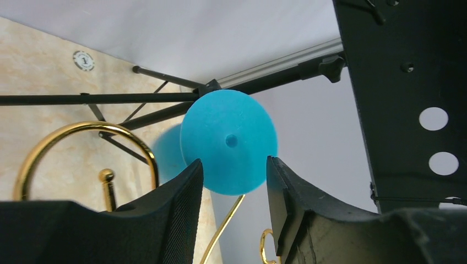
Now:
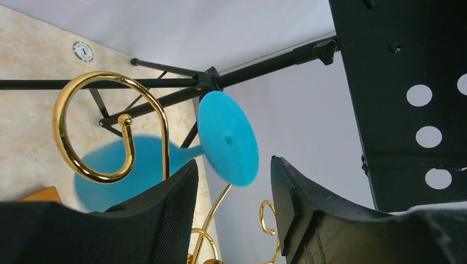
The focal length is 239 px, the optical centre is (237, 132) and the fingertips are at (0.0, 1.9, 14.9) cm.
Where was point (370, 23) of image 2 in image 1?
[381, 40]
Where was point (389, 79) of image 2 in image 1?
[401, 100]
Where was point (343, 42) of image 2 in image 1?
[351, 60]
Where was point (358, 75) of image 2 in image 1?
[367, 95]
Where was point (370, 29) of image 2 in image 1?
[380, 47]
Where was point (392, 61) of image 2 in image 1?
[404, 81]
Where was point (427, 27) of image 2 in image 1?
[442, 46]
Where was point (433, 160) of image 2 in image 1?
[448, 187]
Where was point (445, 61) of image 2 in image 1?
[462, 83]
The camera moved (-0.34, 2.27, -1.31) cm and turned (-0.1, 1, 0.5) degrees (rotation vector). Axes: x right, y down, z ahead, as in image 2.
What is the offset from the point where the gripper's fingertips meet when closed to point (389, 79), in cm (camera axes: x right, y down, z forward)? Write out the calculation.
Match in image 1: (401, 100)
Lens distortion: small
Without the rotation = (401, 100) rotated by (0.1, -1, -0.5) degrees = (395, 99)
Disparity in y = 99 - 79 = 20 px
Pixels from centre = 99 - 132 = -33 px
Depth = (focal length * move down - pixels from centre * move ahead) / disparity = (239 * 2.27 - (-33) * (-1.31)) / 20 = (542.53 - 43.23) / 20 = 499.3 / 20 = 25.0 cm
Right of the camera: about 16.1 cm
Down from the camera: about -5.6 cm
From the fingertips = (right, down, depth) - fingertips = (16.1, -5.6, 25.0) - (0.0, 1.9, 14.9) = (16.1, -7.5, 10.1) cm
Between the fingers? no
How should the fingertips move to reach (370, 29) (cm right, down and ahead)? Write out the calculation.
Match in image 1: (380, 47)
Lens distortion: small
Without the rotation = (380, 47) rotated by (0.1, -1, -0.5) degrees = (374, 46)
Disparity in y = 46 - 29 = 17 px
Pixels from centre = 46 - 132 = -86 px
Depth = (focal length * move down - pixels from centre * move ahead) / disparity = (239 * 2.27 - (-86) * (-1.31)) / 17 = (542.53 - 112.66) / 17 = 429.87 / 17 = 25.3 cm
Right of the camera: about 14.3 cm
Down from the camera: about -11.0 cm
From the fingertips = (right, down, depth) - fingertips = (14.3, -11.0, 25.3) - (0.0, 1.9, 14.9) = (14.3, -12.9, 10.4) cm
Between the fingers? no
